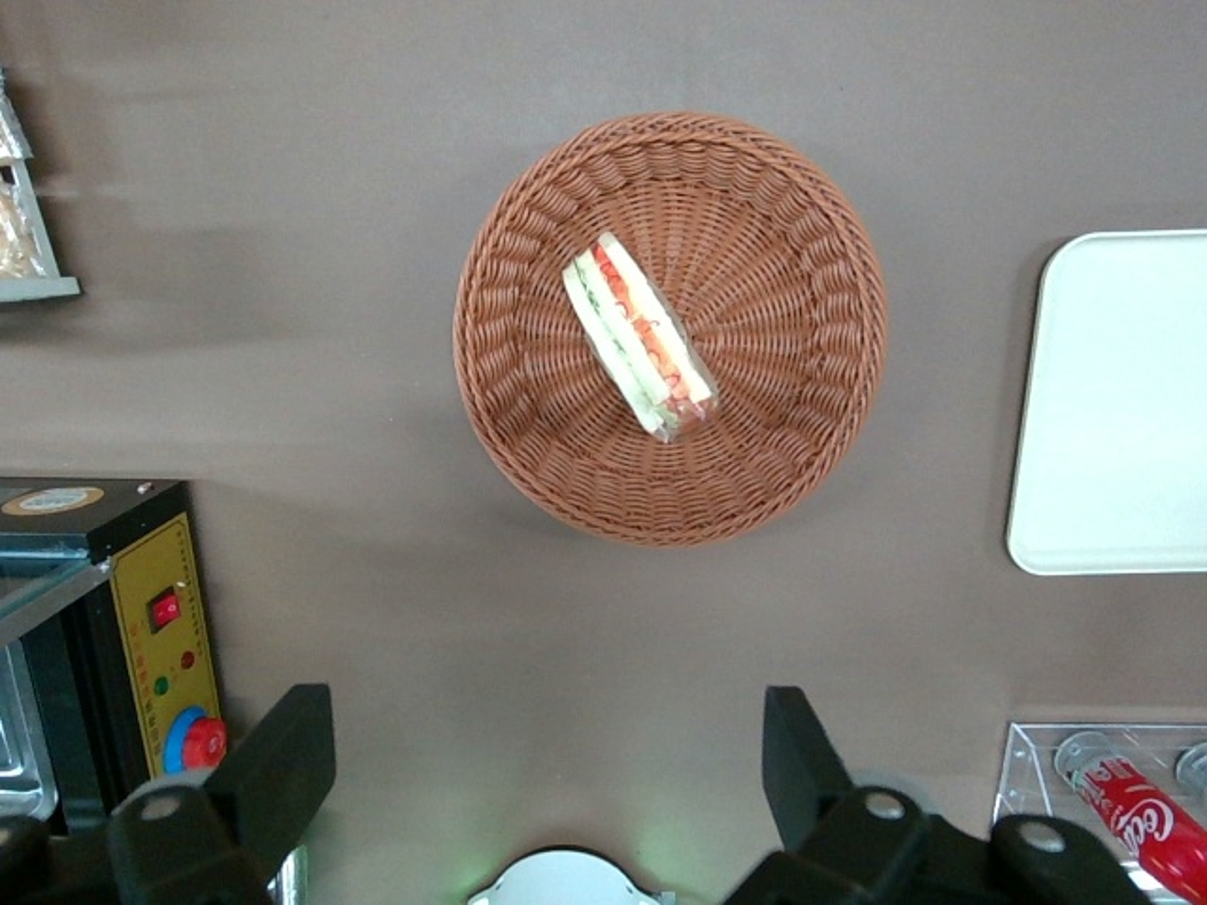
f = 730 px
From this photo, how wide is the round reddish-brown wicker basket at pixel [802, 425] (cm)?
29.0 cm
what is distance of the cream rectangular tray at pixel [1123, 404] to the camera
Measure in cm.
55.6 cm
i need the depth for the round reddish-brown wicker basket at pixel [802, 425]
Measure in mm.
539 mm
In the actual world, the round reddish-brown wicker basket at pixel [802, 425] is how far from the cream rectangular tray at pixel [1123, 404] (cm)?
25.2 cm
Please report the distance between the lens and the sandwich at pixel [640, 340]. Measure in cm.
45.2 cm
